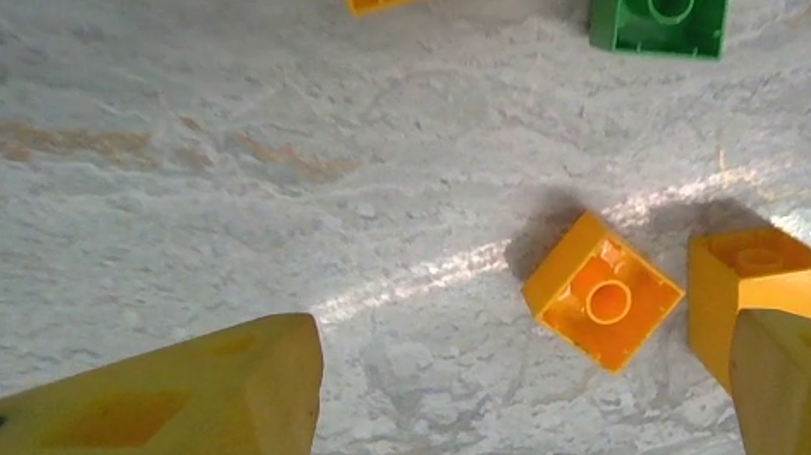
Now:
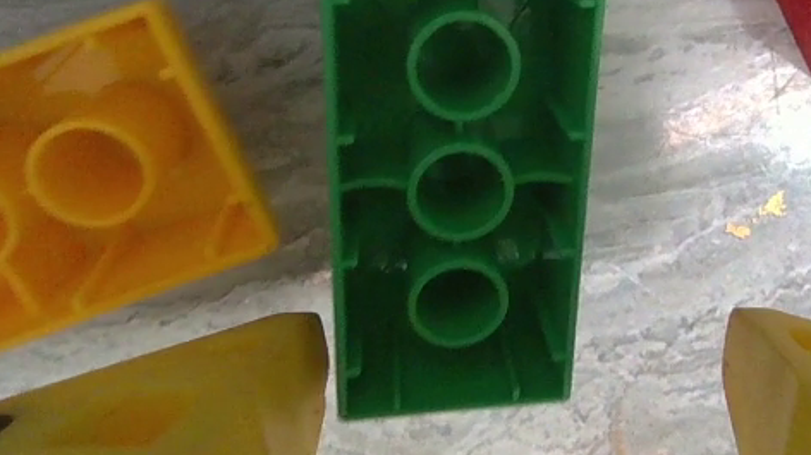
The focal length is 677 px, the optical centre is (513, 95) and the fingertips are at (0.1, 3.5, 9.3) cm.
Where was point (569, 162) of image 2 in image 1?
out of view
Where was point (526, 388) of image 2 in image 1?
[700, 49]
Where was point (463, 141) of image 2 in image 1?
out of view
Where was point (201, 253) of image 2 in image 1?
out of view
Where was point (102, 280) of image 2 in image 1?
out of view
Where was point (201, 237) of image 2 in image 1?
out of view
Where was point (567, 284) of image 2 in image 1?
out of view
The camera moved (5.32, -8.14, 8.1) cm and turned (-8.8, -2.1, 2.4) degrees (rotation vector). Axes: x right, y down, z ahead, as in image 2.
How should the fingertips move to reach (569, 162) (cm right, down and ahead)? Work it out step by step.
Match in image 1: out of view, so can't triangulate
Estimated depth ≈ 8.7 cm
Right of the camera = (x − centre x) × depth / focal length = (569 − 513) × 8.7 / 677 = 0.7 cm
Down from the camera = (y − centre y) × depth / focal length = (162 − 95) × 8.7 / 677 = 0.9 cm
Offset = (right, down, depth) − fingertips = (0.7, 0.9, 8.7) − (0.1, 3.5, 9.3) = (0.6, -2.6, -0.6) cm
Would closing now pinch that exact spot? no
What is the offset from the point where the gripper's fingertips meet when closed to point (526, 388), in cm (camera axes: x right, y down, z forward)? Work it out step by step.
Match in image 1: (700, 49)
Lens distortion: small
With the camera's turn undone = (700, 49) rotated by (8.8, 2.1, -2.4) degrees = (727, -67)
Parallax in y = -67 − 388 = -455 px
Pixels from centre = -67 − 95 = -162 px
Depth = (focal length × move down − pixels from centre × move ahead) / parallax = (677 × (-8.14) − (-162) × 8.1) / (-455) = (-5510.78 − (-1312.2)) / (-455) = -4198.58 / (-455) = 9.2 cm
Right of the camera = (x − centre x) × depth / focal length = (526 − 513) × 9.2 / 677 = 0.2 cm
Down from the camera = (y − centre y) × depth / focal length = (388 − 95) × 9.2 / 677 = 4.0 cm
Offset = (right, down, depth) − fingertips = (0.2, 4.0, 9.2) − (0.1, 3.5, 9.3) = (0.1, 0.5, -0.1) cm
Would closing now pinch that exact spot? yes
